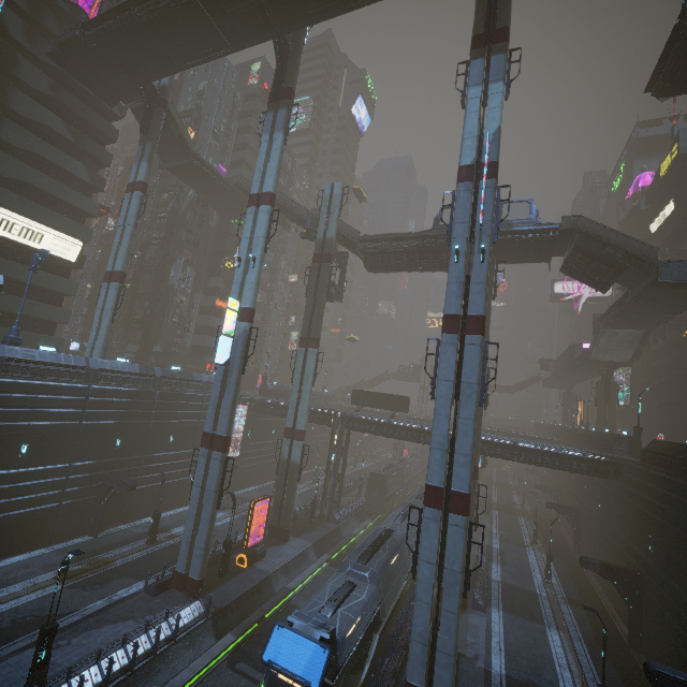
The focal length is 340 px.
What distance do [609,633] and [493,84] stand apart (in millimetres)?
37814

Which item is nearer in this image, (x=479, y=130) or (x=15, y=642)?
(x=15, y=642)

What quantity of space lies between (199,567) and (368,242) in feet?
101

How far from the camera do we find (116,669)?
15.7 metres

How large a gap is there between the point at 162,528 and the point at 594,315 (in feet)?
173

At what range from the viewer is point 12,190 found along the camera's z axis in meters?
31.9

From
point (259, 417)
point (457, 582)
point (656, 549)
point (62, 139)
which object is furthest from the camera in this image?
point (259, 417)

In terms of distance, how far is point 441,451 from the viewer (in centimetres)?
1764

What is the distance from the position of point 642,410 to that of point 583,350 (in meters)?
19.2

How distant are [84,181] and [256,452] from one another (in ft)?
121

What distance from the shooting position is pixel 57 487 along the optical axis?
25516 mm

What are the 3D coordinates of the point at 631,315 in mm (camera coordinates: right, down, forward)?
(29498, -2911, 35156)

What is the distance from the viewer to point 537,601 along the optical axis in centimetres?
2759

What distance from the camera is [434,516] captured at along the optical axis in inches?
677

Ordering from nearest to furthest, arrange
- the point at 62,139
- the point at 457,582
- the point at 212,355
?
the point at 457,582
the point at 62,139
the point at 212,355

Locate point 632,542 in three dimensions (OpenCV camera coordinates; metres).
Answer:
(22.05, 15.18, 26.19)

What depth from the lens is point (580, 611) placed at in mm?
27078

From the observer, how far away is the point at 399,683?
17625mm

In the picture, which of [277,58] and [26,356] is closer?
[26,356]

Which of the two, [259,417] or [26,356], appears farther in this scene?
[259,417]

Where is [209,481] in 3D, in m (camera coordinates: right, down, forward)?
(-8.92, 9.21, 22.94)

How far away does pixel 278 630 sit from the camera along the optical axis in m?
13.8

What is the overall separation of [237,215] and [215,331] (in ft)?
57.2
